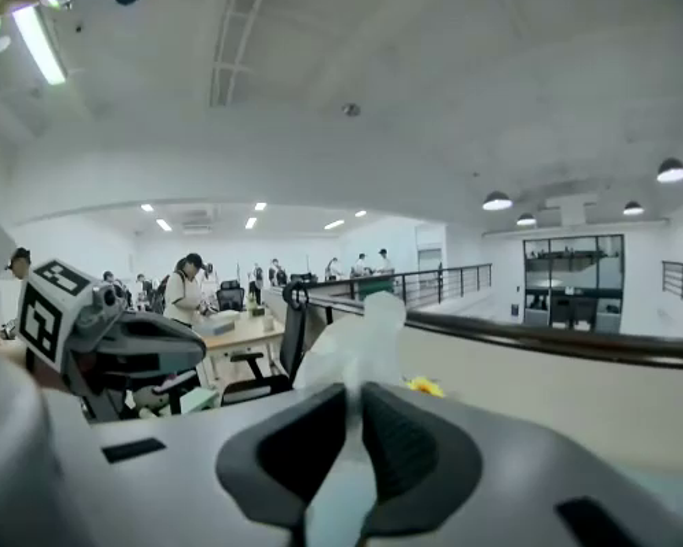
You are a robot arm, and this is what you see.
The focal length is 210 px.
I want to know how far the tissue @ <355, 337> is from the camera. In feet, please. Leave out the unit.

0.4

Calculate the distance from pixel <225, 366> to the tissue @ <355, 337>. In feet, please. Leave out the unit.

11.2

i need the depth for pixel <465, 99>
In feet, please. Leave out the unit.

7.2

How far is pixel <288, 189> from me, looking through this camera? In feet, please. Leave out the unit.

8.8

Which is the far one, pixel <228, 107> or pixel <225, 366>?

pixel <225, 366>

